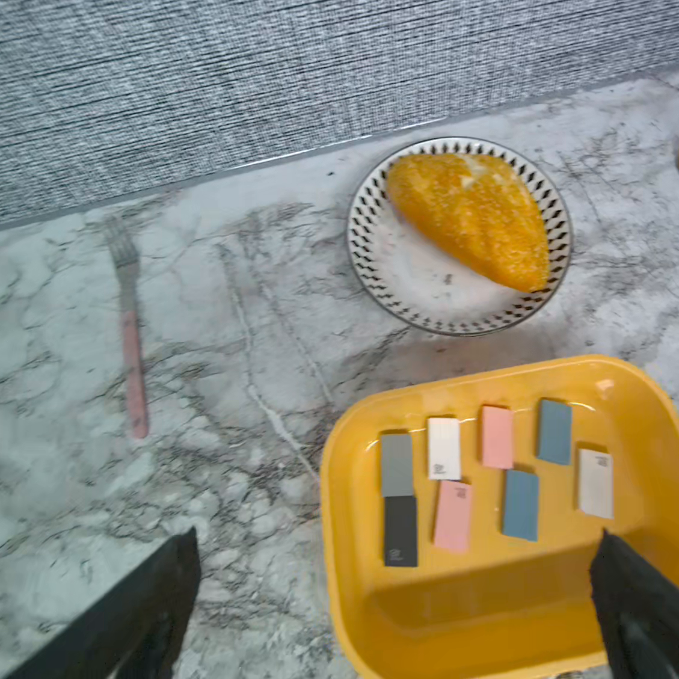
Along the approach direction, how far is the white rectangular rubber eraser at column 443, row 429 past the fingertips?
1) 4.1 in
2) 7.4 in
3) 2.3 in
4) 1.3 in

2

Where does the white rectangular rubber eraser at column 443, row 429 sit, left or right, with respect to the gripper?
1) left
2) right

2

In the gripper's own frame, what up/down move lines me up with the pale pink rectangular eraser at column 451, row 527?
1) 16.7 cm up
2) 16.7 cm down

2

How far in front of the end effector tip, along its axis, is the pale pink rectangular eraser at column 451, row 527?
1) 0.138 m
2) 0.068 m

1

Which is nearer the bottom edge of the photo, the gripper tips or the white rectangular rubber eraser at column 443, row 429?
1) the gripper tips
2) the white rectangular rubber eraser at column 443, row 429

1

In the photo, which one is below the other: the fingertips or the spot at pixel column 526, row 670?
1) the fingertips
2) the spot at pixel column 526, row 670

2

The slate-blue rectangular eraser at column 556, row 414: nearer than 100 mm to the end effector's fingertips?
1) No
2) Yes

1

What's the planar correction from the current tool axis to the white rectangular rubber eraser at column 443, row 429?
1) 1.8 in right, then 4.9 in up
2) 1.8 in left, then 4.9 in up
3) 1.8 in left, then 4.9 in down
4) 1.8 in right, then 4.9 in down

4

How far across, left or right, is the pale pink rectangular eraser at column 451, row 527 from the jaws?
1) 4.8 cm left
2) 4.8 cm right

2

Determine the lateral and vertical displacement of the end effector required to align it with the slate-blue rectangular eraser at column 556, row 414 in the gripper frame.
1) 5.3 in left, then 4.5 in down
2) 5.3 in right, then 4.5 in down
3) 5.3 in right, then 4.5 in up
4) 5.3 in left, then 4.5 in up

2

